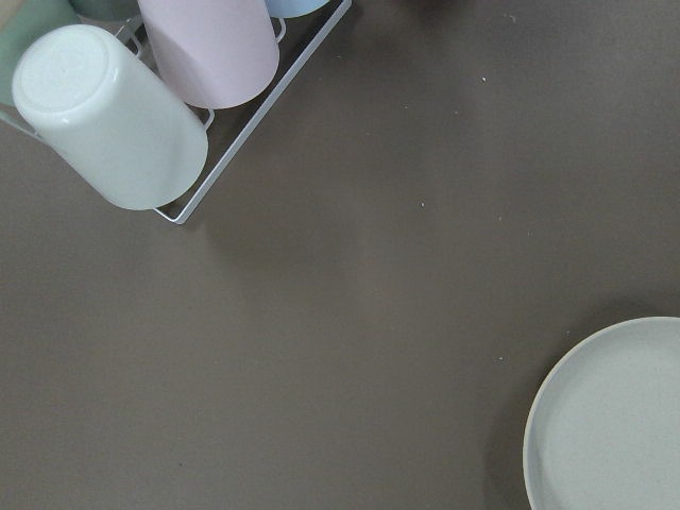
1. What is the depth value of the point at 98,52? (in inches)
9.0
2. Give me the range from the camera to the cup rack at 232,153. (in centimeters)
38.3
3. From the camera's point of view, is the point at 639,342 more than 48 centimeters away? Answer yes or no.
No.
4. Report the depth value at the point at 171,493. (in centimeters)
36.3
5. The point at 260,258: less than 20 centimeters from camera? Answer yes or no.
No.
